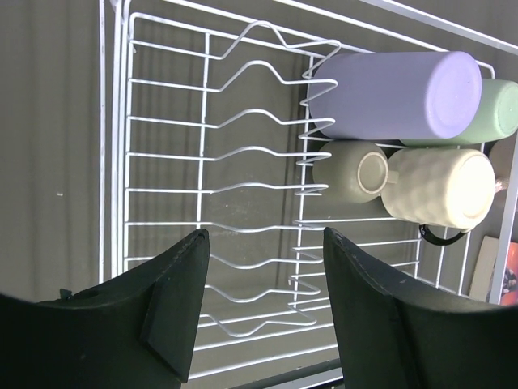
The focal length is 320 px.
Q1. If I push the cream mug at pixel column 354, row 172 from its right side, will it move away from the centre or toward the centre of the photo?
A1. toward the centre

Q2. Sweeping upward from the bottom border of the picture, would the lavender tumbler be reached after the cream mug?
A2. yes

Q3. Treating the image as a 2D array with row 0 at the bottom, is the lavender tumbler in a lower-numbered row than the cream mug?
A3. no

Q4. If a tool sits on the right side of the cream mug in the camera's view and pushes it sideways, will the cream mug move away from the gripper?
A4. no

